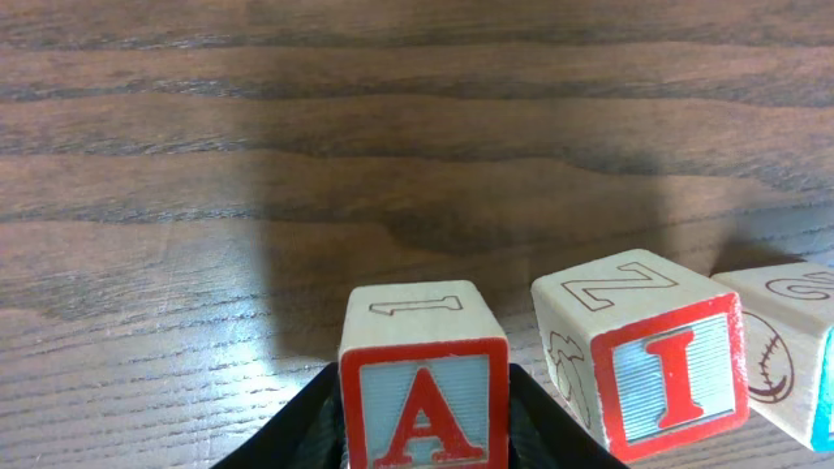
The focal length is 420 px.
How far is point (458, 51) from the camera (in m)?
0.089
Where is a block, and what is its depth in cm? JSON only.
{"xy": [424, 351], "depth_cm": 7.1}
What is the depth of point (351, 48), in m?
0.087
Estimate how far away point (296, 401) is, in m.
0.073
